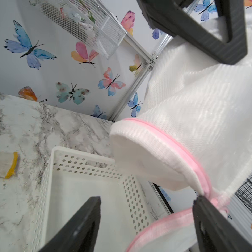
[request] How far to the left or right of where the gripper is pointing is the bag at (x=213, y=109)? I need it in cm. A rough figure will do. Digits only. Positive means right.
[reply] 5
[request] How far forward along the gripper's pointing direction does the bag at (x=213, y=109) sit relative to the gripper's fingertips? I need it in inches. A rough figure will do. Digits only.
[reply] 1
